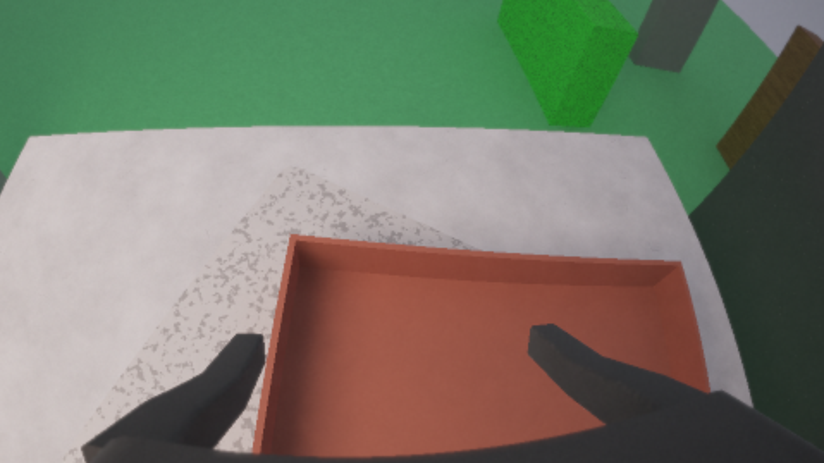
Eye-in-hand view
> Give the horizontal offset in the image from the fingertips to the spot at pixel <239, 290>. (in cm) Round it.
left 10 centimetres
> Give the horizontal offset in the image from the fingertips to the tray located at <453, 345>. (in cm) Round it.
right 5 centimetres
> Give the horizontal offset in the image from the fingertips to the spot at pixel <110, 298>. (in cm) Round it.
left 20 centimetres
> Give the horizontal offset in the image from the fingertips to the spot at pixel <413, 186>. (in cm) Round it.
right 4 centimetres
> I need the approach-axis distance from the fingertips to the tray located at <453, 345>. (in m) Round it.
approx. 0.14 metres
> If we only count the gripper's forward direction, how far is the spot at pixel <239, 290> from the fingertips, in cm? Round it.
approx. 17 centimetres
